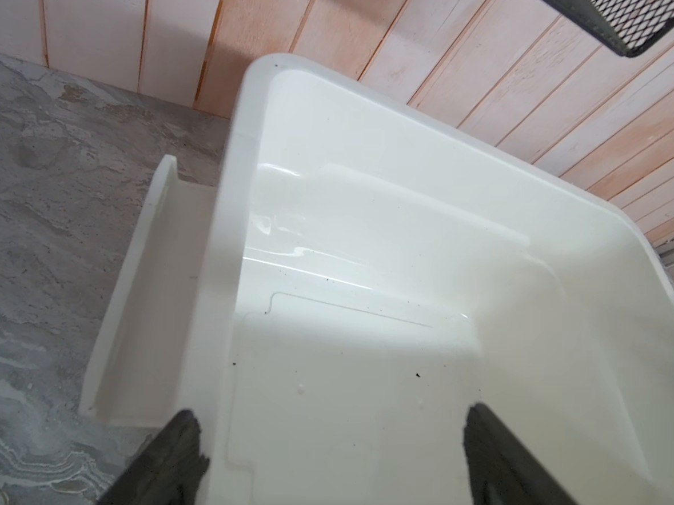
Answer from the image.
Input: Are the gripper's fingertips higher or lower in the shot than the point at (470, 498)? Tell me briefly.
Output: The gripper's fingertips are higher in the shot.
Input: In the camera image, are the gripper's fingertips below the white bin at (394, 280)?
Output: Yes.
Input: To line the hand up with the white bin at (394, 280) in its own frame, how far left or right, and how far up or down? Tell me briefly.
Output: Shift 62 millimeters to the right and 128 millimeters down.
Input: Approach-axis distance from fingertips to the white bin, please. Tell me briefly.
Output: I'd say 230 millimeters.
